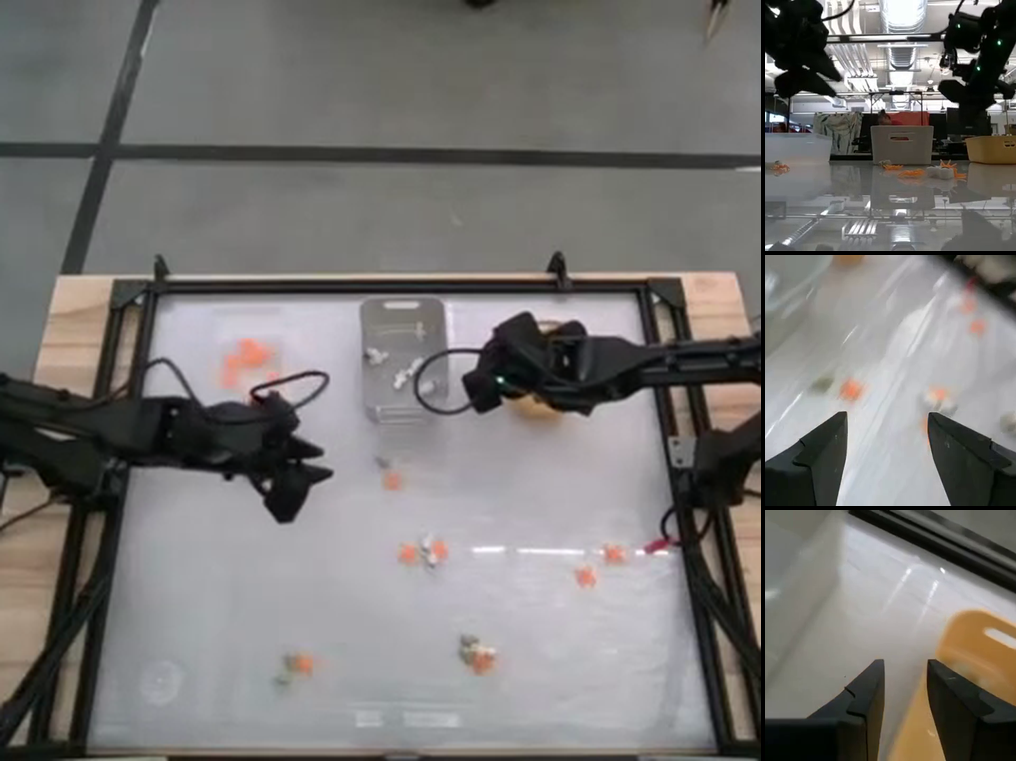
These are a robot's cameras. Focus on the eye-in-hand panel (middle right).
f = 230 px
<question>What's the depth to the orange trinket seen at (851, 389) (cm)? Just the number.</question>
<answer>26.4</answer>
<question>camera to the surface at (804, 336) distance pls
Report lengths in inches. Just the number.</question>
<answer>10.5</answer>
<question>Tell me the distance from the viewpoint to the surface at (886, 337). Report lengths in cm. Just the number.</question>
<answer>33.3</answer>
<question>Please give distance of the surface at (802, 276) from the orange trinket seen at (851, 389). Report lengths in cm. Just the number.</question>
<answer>15.1</answer>
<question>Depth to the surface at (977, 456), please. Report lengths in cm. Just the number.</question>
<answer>6.9</answer>
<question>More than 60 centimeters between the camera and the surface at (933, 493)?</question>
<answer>No</answer>
